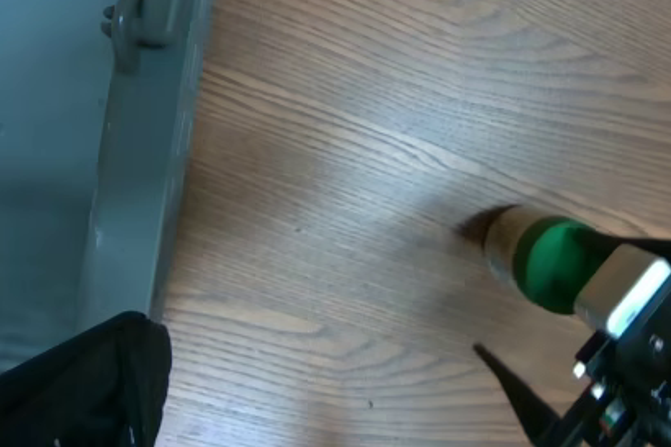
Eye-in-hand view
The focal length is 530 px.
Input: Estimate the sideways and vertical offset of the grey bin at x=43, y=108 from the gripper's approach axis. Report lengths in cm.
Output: Left: 25.4 cm; down: 5.6 cm
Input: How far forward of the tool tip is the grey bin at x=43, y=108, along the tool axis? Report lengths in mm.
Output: 266 mm
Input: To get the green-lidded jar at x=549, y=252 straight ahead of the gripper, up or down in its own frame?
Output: Down
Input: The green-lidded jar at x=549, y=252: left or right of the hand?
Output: Right
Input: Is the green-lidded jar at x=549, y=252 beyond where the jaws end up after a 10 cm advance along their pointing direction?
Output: Yep
